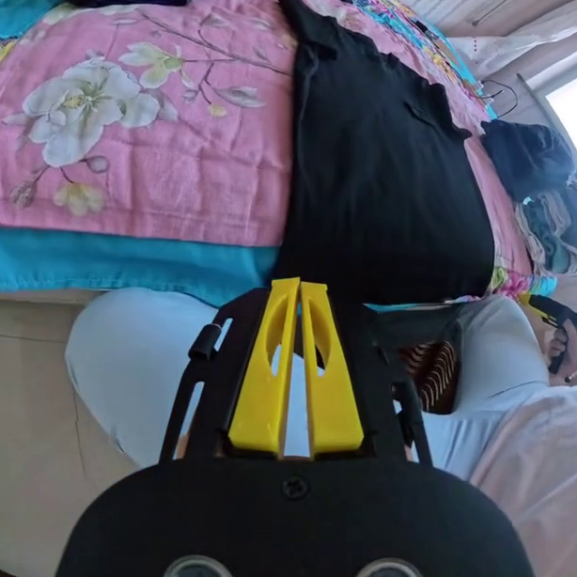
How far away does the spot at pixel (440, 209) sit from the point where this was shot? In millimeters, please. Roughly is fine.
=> 392 mm
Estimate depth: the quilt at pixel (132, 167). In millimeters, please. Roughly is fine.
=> 193 mm
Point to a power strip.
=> I'd need a view that shows the power strip, and this one doesn't.
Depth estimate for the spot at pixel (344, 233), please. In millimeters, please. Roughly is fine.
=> 294 mm
